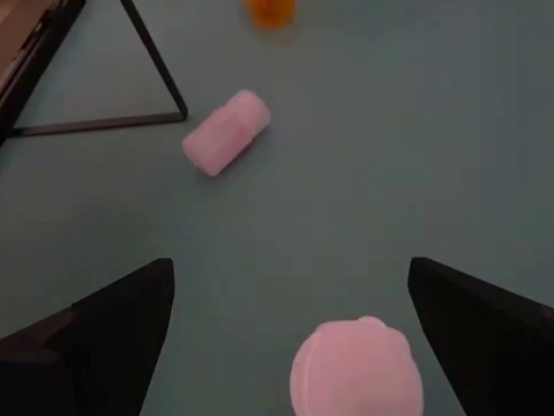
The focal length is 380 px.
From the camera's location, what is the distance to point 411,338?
19.2 cm

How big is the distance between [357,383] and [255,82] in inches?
10.36

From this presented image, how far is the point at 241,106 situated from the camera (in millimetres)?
264

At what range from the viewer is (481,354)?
0.259 ft

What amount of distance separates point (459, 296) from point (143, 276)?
0.074 m

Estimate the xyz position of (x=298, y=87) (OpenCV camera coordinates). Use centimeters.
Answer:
(1.7, -9.7, 30.3)

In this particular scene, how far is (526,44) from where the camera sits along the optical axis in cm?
27.1

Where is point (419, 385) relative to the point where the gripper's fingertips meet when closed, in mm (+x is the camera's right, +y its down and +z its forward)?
(37, 32, 1)

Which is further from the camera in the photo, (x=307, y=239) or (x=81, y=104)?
(x=81, y=104)

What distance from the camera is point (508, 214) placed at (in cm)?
21.3

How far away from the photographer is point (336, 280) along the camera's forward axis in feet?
0.708

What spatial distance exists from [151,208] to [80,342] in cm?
22.3

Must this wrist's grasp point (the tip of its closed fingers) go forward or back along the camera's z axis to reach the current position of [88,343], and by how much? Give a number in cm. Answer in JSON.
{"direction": "back", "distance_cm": 4.8}

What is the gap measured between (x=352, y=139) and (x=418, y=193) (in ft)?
0.199

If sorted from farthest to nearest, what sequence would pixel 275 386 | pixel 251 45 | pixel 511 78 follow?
pixel 251 45 > pixel 511 78 > pixel 275 386

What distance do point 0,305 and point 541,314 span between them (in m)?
0.319

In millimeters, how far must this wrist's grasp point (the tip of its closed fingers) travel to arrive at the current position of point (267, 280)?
119

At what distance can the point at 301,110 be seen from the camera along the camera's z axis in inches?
11.38

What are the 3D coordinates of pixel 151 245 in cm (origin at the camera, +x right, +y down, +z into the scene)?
(-8.8, 2.6, 25.7)

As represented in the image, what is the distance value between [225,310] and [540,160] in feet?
0.676

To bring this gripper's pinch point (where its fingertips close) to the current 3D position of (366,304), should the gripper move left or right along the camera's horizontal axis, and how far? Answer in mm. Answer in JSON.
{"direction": "right", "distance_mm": 44}

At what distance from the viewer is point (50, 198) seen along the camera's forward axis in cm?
30.6

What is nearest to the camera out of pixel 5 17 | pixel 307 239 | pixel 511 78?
pixel 5 17

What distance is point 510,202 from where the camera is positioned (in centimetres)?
21.7

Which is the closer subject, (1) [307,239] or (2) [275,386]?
(2) [275,386]

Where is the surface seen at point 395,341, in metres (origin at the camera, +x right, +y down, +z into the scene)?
(0.037, 0.041, 0.117)
